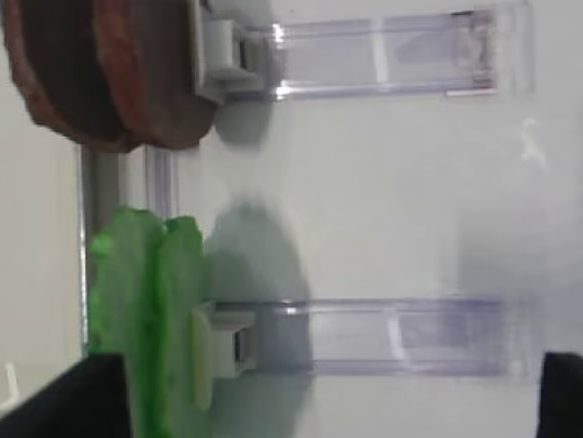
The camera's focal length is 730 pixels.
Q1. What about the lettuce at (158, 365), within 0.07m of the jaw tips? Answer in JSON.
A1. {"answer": false}

